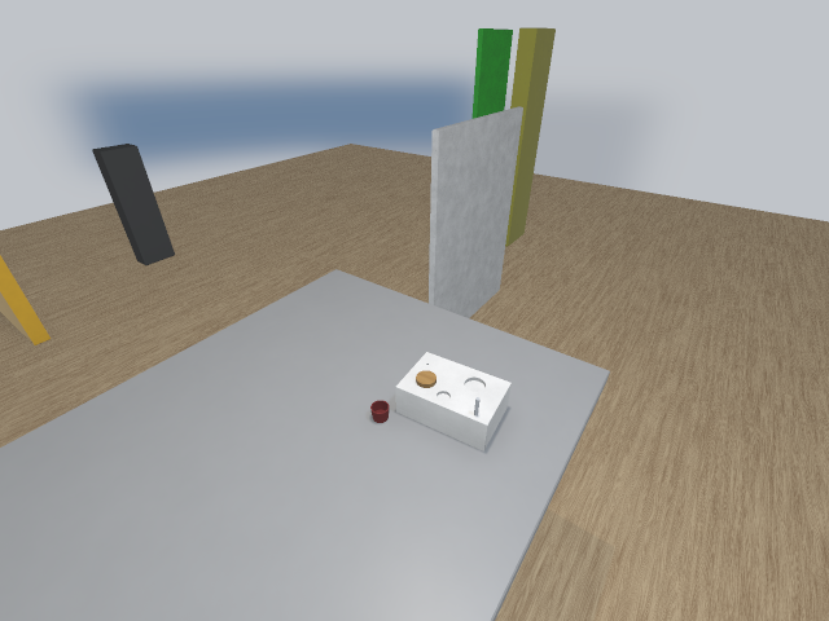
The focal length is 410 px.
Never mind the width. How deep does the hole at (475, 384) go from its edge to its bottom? 0.7 cm
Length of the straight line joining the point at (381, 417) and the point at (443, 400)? 10.5 cm
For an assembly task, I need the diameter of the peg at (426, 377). 3.3 cm
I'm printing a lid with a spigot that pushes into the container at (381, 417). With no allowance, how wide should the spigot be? 2.6 cm
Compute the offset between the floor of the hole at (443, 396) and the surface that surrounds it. 0.5 cm
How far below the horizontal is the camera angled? 33°
